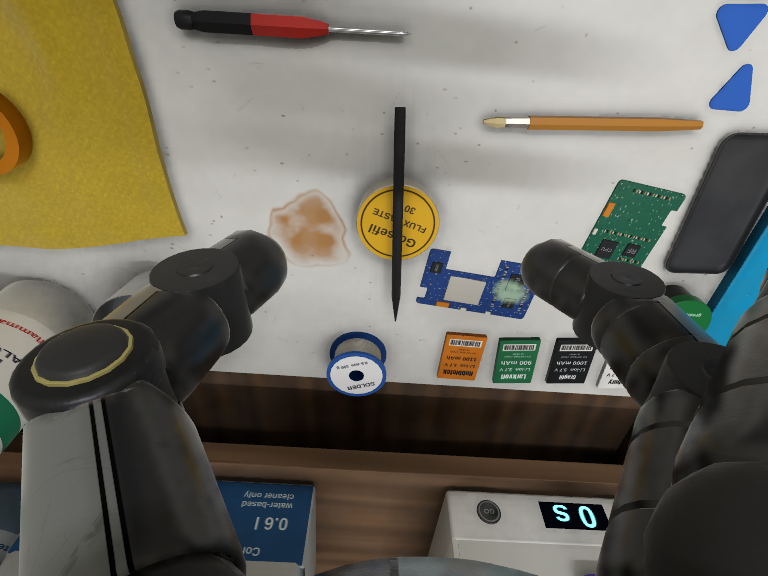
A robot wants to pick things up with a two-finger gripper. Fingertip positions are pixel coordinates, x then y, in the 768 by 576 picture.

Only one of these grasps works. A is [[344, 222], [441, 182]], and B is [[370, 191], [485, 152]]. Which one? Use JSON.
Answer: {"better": "A", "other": "finger_hits_object"}

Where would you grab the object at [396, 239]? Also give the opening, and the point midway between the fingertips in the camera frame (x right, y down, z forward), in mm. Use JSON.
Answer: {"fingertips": [[345, 235], [452, 200]], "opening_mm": 76, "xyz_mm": [9, -47, 292]}

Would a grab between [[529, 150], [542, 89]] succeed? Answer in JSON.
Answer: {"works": true}

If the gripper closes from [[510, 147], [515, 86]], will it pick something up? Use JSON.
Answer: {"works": false, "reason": "off_balance"}

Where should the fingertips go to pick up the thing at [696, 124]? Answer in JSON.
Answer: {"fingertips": [[584, 147], [598, 96]]}

